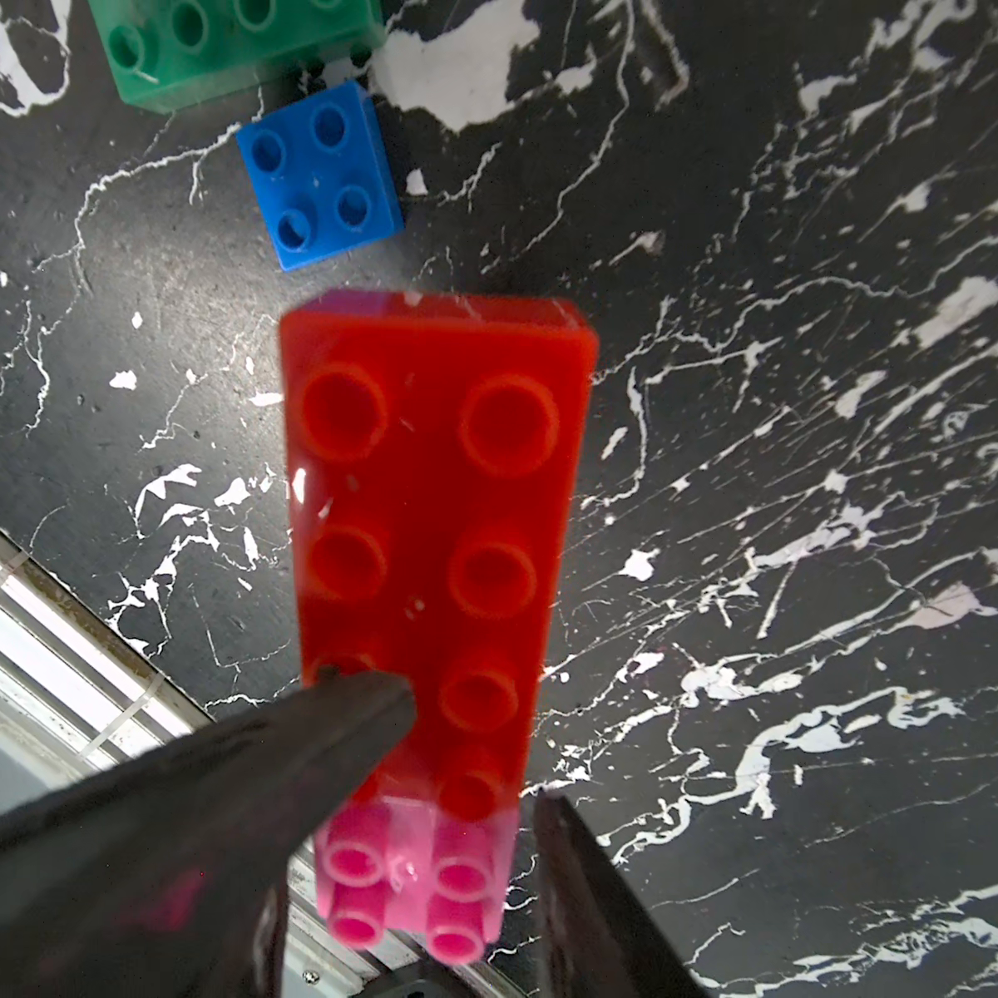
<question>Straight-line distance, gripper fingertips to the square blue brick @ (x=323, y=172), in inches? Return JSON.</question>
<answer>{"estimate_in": 5.3}</answer>
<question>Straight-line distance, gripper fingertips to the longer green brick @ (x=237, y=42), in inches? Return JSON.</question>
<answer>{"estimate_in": 6.2}</answer>
